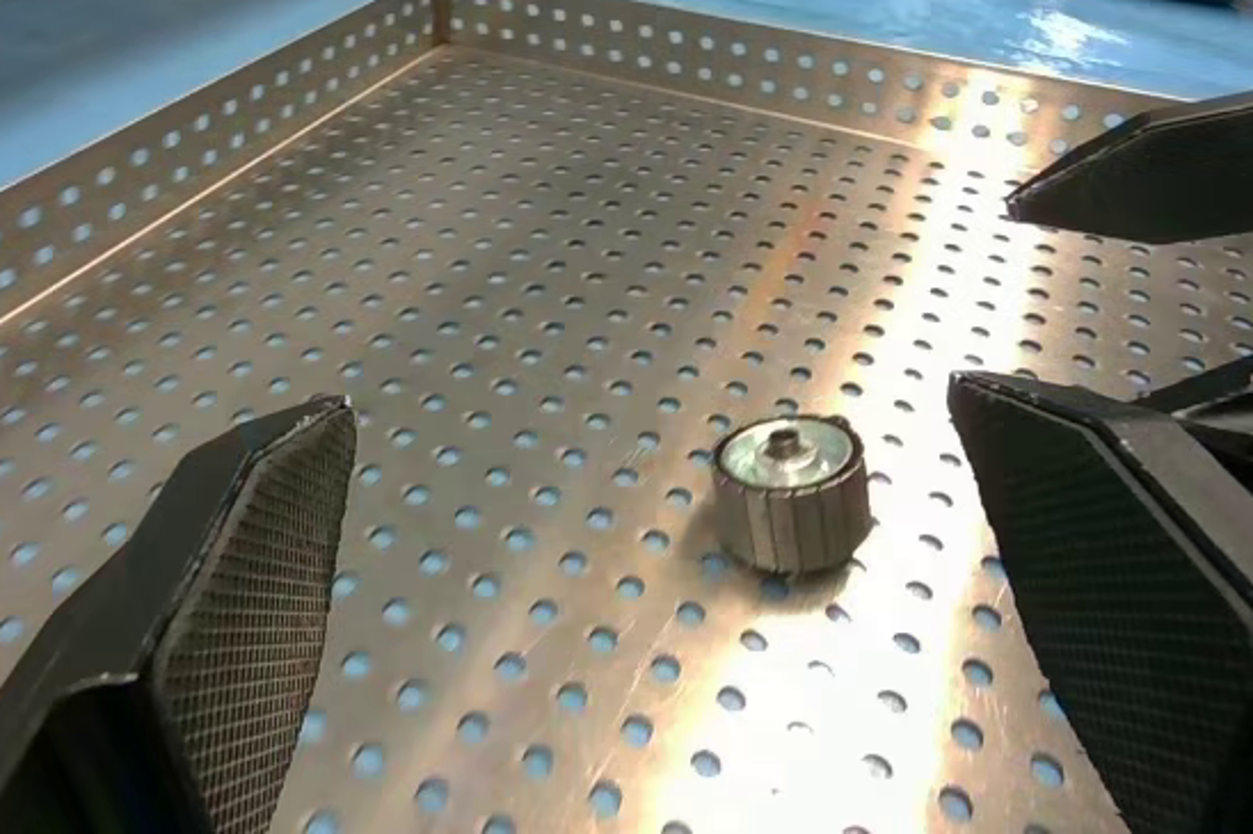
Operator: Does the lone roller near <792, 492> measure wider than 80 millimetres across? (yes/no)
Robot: no
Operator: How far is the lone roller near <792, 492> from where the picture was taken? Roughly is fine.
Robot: 8 inches
